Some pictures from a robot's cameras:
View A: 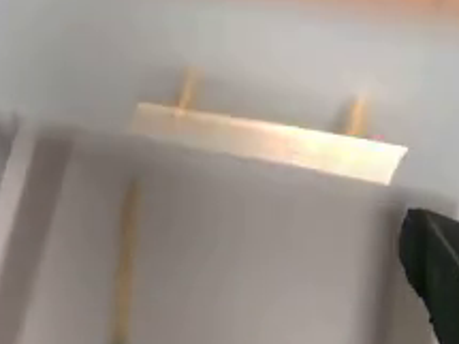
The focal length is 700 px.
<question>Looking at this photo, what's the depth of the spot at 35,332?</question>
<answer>61.5 centimetres</answer>
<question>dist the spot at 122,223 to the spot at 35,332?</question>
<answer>13.0 centimetres</answer>
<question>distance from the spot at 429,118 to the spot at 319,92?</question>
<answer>5.4 centimetres</answer>
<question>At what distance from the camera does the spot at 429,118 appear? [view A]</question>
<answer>35.3 centimetres</answer>
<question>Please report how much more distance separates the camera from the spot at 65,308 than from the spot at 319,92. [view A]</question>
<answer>28.1 centimetres</answer>
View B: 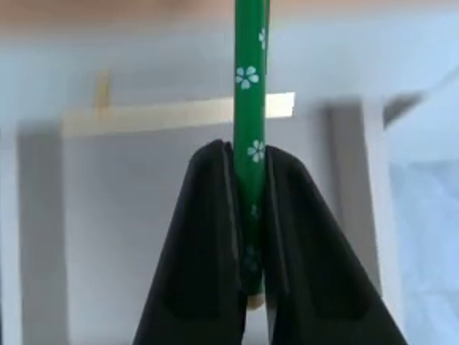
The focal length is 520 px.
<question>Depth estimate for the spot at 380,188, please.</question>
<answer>45.3 centimetres</answer>
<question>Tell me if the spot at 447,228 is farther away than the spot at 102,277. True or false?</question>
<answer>True</answer>
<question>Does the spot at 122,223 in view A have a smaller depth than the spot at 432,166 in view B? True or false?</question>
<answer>True</answer>
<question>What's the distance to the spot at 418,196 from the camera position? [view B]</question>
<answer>91.5 centimetres</answer>
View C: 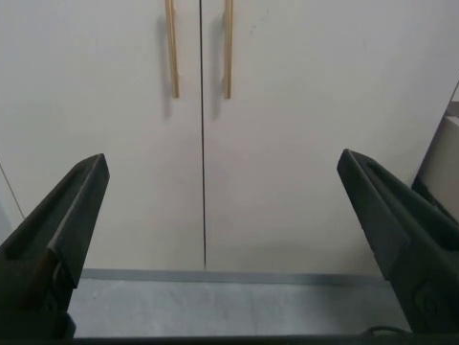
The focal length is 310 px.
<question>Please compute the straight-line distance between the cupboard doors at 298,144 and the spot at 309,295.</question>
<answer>45.7 centimetres</answer>
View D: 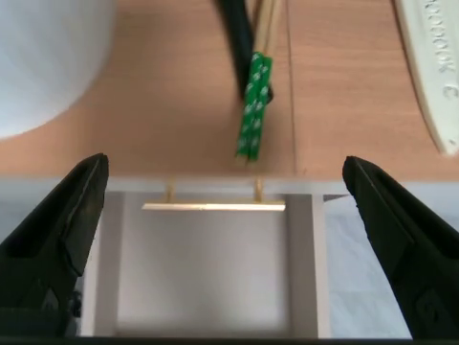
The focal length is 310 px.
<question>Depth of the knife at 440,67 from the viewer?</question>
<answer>22.1 centimetres</answer>
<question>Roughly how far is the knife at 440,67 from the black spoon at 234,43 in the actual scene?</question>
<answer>14.1 centimetres</answer>
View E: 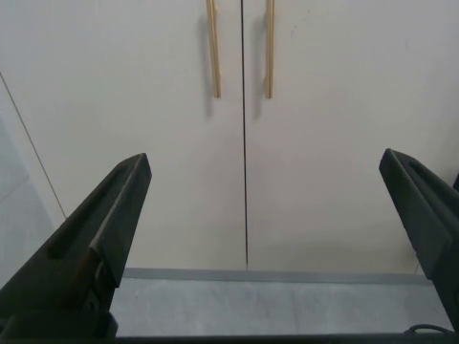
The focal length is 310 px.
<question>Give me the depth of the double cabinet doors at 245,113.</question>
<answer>50.2 centimetres</answer>
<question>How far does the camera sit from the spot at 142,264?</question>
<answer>73.2 centimetres</answer>
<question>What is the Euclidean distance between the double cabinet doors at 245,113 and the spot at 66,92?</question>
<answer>28.6 centimetres</answer>
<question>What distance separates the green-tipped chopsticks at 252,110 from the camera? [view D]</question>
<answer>20.5 centimetres</answer>
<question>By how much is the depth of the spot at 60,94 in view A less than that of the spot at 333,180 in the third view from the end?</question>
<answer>20.4 centimetres</answer>
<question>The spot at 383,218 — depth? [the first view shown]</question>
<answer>65.0 centimetres</answer>
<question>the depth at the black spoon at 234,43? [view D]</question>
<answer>21.6 centimetres</answer>
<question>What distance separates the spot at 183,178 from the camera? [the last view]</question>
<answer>58.4 centimetres</answer>
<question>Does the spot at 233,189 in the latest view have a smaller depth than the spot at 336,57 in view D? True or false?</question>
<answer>False</answer>
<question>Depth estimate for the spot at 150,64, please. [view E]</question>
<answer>46.9 centimetres</answer>
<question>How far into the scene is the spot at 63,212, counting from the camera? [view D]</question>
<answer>8.5 centimetres</answer>
